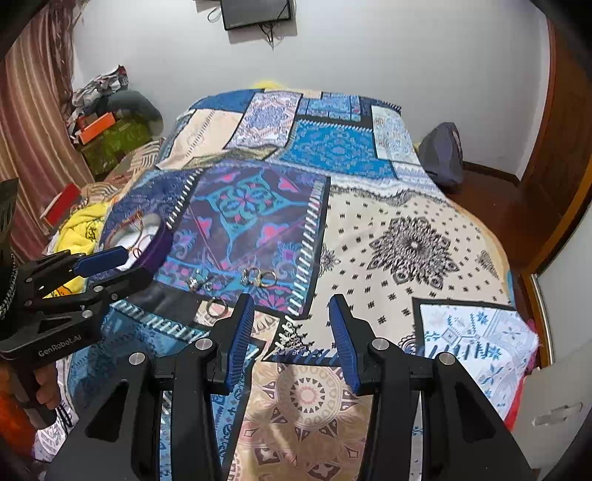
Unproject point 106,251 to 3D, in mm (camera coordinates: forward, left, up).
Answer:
(160, 166, -6)

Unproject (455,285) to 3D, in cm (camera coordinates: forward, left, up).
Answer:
(16.5, -15.2, -3.7)

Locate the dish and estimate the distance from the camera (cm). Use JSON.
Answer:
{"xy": [159, 248], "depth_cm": 24.9}

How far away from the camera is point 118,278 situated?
0.130m

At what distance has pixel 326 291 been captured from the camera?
0.727 feet

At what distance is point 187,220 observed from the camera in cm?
29.8

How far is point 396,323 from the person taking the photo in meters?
0.148

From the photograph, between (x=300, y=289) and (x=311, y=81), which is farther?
(x=311, y=81)

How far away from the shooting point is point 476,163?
124.5cm

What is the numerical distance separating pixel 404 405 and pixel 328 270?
19.6 centimetres

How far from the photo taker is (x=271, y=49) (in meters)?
0.983

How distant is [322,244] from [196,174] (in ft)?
0.784

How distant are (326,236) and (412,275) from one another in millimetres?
111

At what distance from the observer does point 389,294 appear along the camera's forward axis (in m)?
0.170

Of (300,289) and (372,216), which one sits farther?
(372,216)

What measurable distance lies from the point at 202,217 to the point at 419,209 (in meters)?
0.281

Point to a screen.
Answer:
(255,13)

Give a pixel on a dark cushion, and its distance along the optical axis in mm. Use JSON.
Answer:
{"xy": [444, 155], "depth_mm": 1054}

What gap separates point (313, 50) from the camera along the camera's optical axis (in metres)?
0.962

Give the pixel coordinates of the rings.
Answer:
(197,283)

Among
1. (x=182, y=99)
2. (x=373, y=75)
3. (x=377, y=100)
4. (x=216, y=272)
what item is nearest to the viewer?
(x=216, y=272)
